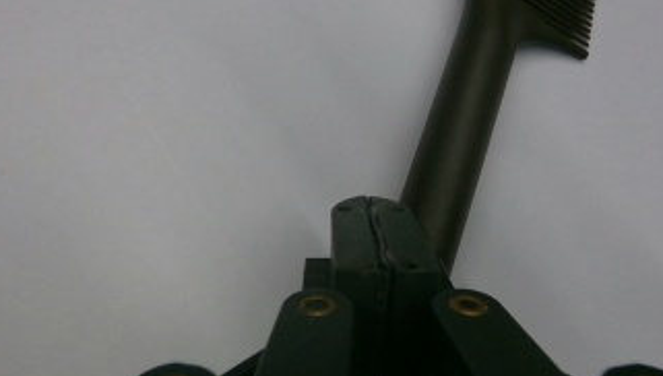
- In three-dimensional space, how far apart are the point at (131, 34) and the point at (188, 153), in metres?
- roughly 0.045 m
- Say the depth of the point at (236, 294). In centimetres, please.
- roughly 12.2 cm
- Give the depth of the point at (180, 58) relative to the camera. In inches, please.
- roughly 5.6 in
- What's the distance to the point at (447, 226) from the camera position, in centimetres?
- roughly 9.9 cm
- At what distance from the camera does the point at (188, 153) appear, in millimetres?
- roughly 133 mm
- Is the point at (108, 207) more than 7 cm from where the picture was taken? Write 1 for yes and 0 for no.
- 1
